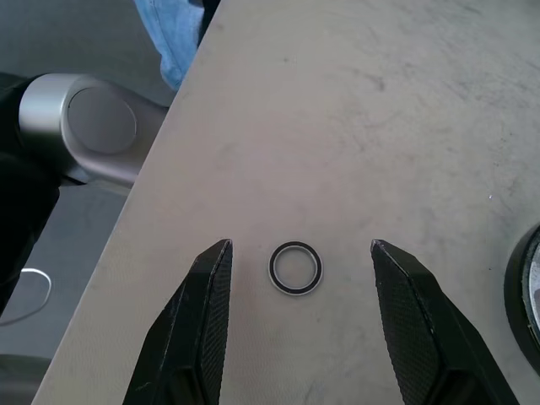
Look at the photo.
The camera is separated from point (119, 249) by 0.122m.
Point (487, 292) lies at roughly 0.125m from the camera.
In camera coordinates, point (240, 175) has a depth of 0.137m.
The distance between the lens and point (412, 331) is 0.074m.
